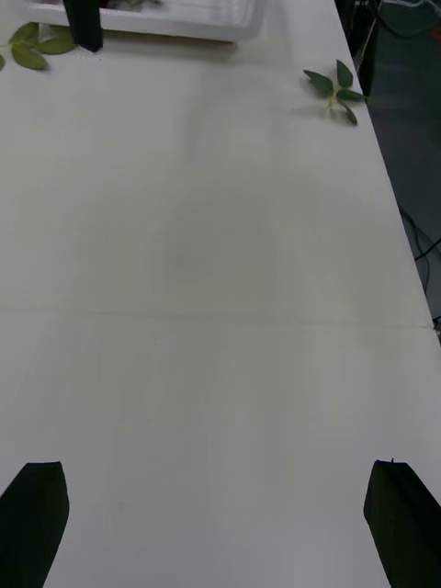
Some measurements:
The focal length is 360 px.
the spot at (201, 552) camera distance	258 millimetres.
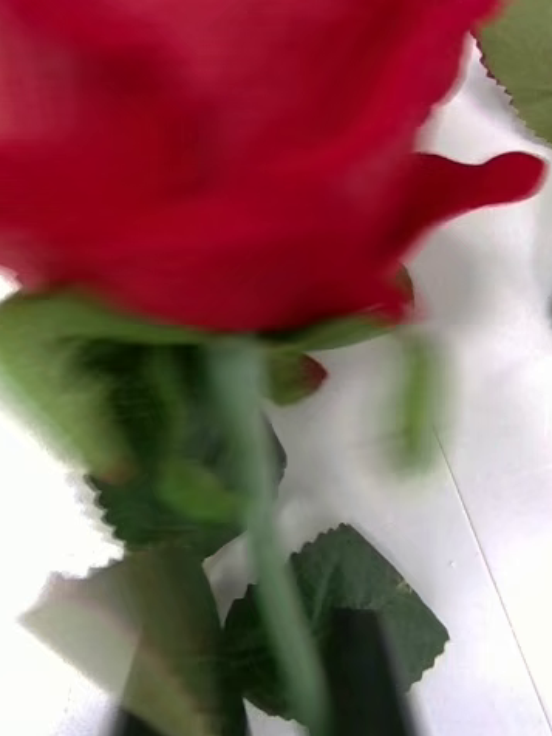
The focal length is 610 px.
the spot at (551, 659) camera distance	134 millimetres.
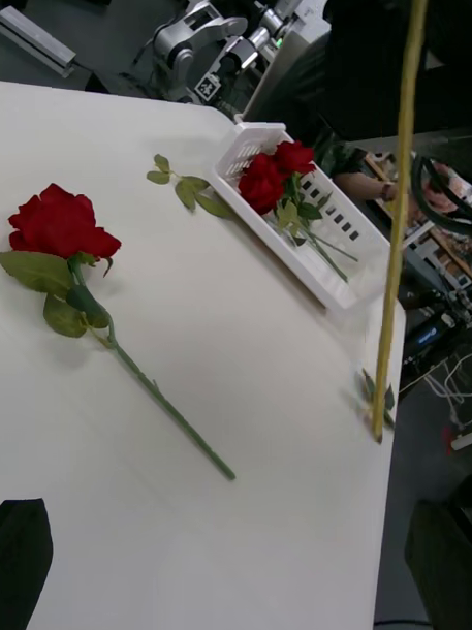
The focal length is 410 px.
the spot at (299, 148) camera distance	790 millimetres.
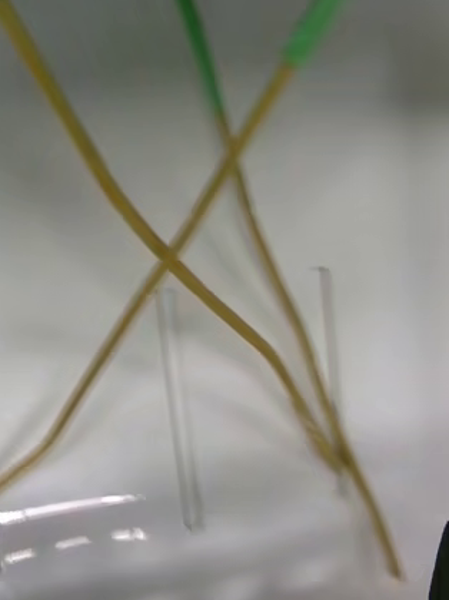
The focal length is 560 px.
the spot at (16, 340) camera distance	152 millimetres.
